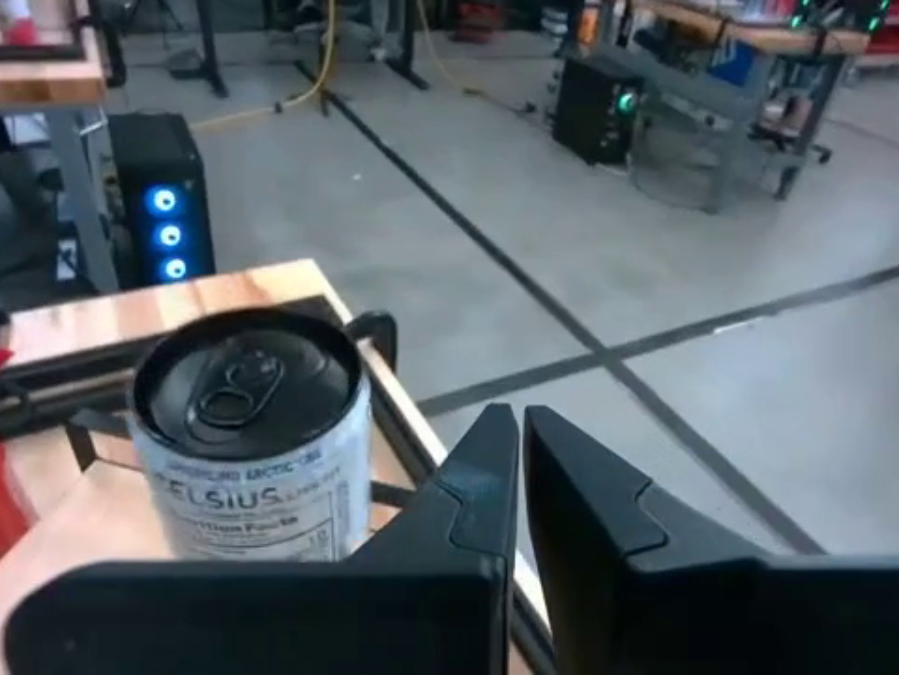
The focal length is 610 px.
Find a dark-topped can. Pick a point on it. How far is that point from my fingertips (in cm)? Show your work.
Where the fingertips would meet: at (533, 435), depth ≈ 10.9 cm
Dark-topped can: at (250, 385), depth ≈ 15.1 cm
Ahead = object depth - fingertip depth = 15.1 - 10.9 = 4.2 cm
Right of the fingertips ≈ -6.6 cm
Down from the fingertips ≈ -0.5 cm
Straight-line distance = sqrt(ahead^2 + right^2 + down^2) = sqrt(4.2^2 + (-6.6)^2 + (-0.5)^2) = 7.8 cm
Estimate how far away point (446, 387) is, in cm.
184.6
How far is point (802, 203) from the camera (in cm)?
326.7
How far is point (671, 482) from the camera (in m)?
1.619
